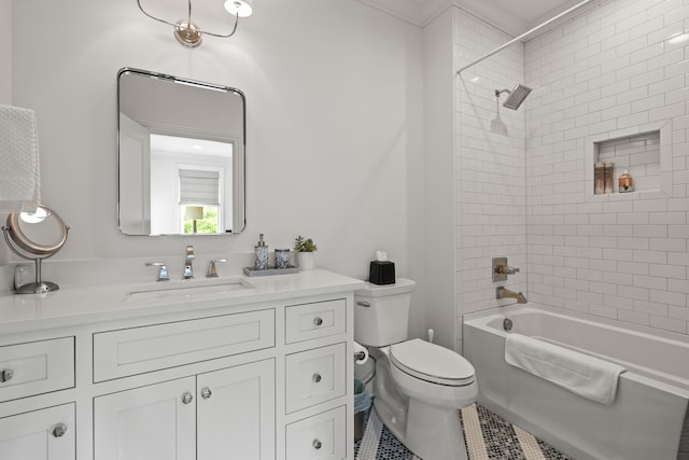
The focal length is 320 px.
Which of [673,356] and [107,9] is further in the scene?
[673,356]

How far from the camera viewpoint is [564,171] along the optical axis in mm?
2461

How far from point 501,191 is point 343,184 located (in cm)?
129

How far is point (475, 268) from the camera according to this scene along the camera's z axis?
235 cm

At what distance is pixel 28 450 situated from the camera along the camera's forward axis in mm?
942

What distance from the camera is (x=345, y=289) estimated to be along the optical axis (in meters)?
1.46

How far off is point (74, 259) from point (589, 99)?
10.8 feet

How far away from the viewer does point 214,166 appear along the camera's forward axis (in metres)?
1.75

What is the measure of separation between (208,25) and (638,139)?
275 cm

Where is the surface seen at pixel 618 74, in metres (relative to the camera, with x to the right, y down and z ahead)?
(1.85, -1.05, 2.17)

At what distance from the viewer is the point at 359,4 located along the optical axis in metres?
2.24

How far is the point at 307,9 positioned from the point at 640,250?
8.63 ft

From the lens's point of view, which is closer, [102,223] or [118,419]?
[118,419]

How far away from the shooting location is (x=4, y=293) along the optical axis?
1.25 metres

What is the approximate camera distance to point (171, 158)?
5.42 ft

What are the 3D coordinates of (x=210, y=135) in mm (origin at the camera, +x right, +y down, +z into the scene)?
(-723, -511, 1736)

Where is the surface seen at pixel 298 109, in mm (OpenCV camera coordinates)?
(-283, -747, 1994)

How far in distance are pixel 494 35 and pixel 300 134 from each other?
1.77 metres

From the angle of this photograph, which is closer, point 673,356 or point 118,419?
point 118,419

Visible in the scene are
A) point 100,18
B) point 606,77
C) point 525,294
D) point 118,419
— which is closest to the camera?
point 118,419

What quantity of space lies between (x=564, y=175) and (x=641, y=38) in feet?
3.05

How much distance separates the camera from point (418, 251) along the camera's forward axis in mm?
2467

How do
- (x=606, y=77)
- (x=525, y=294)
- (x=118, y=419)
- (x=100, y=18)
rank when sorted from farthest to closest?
(x=525, y=294)
(x=606, y=77)
(x=100, y=18)
(x=118, y=419)
